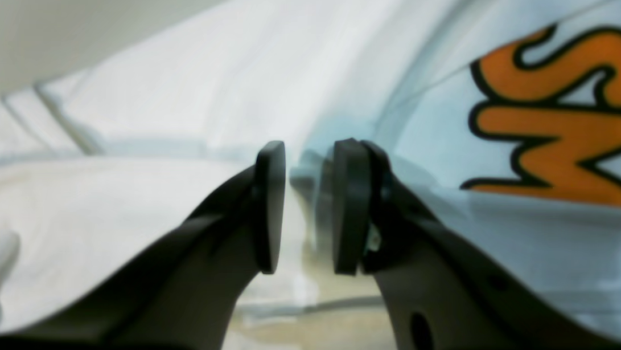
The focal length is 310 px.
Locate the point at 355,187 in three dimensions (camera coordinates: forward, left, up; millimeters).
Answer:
(87, -13, -4)

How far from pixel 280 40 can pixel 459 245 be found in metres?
0.109

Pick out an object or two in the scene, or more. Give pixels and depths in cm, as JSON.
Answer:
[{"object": "orange letters", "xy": [567, 117], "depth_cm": 11.1}]

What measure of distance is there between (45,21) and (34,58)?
22 mm

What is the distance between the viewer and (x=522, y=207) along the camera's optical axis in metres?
0.118

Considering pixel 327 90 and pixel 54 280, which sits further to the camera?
pixel 54 280

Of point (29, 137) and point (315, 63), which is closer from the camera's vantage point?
point (315, 63)

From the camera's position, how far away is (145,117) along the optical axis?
6.26 inches

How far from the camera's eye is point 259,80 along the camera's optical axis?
13.9cm

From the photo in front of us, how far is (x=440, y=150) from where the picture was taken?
0.413ft

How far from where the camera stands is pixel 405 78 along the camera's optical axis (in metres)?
0.123

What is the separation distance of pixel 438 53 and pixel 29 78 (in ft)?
0.727

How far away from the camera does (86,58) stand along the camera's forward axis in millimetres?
169

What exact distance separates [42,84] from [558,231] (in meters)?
0.267

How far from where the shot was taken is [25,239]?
0.635 ft

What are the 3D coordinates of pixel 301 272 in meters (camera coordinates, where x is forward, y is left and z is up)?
(0.144, 0.004, -0.045)

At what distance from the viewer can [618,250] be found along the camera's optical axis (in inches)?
4.30
